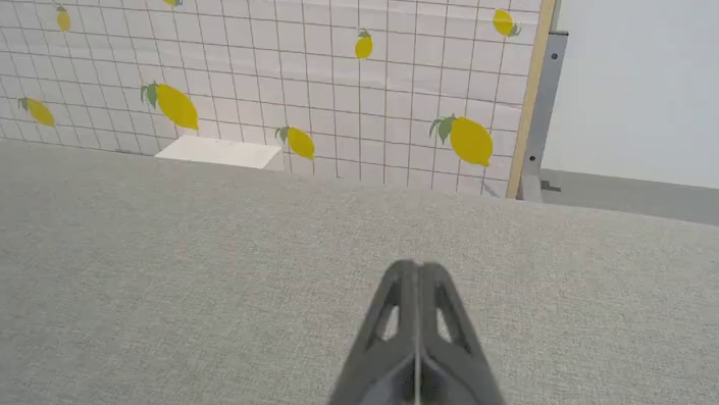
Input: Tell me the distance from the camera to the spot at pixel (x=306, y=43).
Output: 915 millimeters.
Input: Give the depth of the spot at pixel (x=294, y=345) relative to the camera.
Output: 288 millimeters.
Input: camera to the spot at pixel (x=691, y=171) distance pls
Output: 1010 millimeters.
